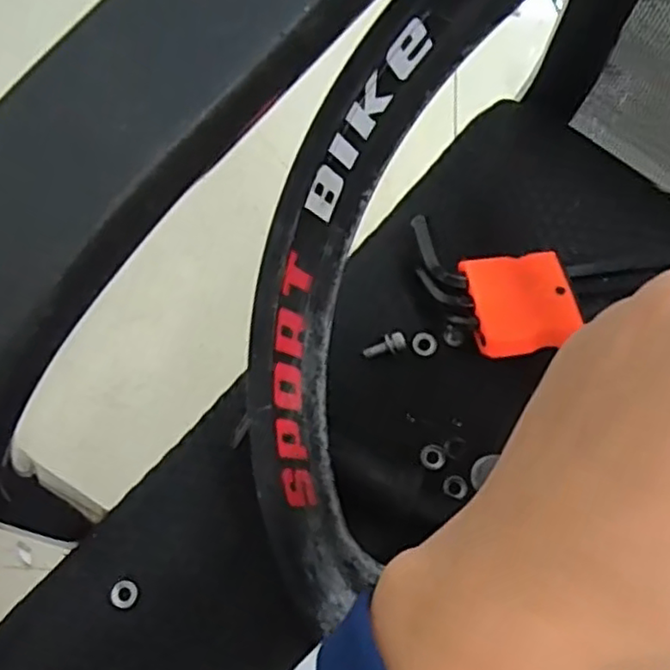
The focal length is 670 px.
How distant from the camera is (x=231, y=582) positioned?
315 millimetres

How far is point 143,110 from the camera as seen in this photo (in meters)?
0.155

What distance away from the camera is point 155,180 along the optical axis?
0.154 meters

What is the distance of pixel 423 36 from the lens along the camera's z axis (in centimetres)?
23.6

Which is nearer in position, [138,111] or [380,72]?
[138,111]

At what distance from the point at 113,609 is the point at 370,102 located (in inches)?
9.66

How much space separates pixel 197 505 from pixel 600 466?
0.227 metres

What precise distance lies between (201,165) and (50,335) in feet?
0.178

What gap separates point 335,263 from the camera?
26.7 cm

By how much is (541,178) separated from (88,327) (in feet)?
2.067

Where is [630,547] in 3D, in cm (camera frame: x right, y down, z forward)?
(5.9, 4.3, 13.5)

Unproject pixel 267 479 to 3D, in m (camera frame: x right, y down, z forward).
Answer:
(-0.029, 0.060, 0.280)

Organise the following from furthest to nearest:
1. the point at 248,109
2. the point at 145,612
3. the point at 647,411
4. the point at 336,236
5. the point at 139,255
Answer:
the point at 139,255
the point at 145,612
the point at 336,236
the point at 248,109
the point at 647,411

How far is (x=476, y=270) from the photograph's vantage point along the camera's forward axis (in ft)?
1.107

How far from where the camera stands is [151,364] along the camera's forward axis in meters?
0.949

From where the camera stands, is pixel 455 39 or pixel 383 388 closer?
pixel 455 39

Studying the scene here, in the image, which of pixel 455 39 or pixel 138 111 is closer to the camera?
pixel 138 111

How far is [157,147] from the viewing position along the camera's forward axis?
0.500 feet

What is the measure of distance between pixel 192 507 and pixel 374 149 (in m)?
0.188

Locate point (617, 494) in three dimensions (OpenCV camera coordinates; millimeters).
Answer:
(57, 33, 138)

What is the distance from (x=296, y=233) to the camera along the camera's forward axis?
0.258 meters

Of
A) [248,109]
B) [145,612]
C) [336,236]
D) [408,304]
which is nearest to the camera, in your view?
[248,109]

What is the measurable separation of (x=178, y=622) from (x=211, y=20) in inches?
10.13
